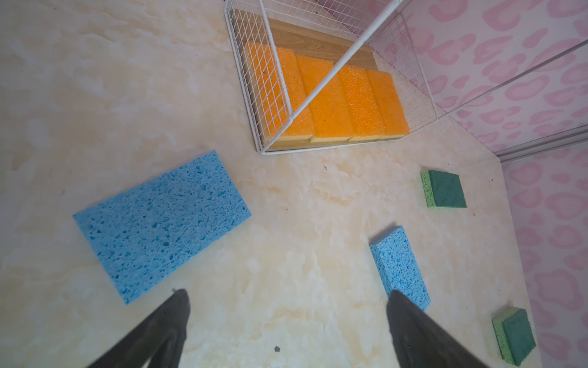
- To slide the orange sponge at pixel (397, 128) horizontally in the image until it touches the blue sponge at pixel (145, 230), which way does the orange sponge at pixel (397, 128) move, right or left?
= left
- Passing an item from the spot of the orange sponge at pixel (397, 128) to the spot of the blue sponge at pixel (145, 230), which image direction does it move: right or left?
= left
